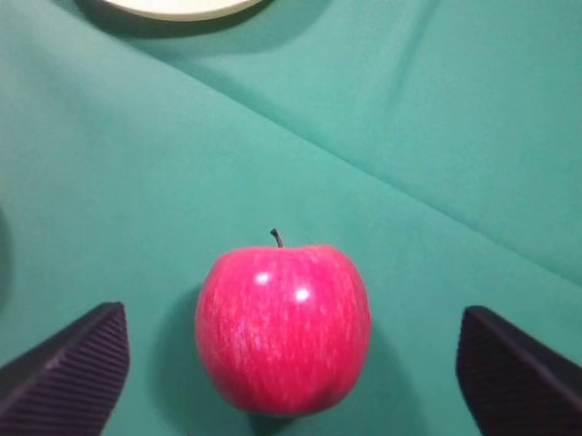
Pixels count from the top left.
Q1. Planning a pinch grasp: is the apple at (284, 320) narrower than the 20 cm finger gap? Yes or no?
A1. yes

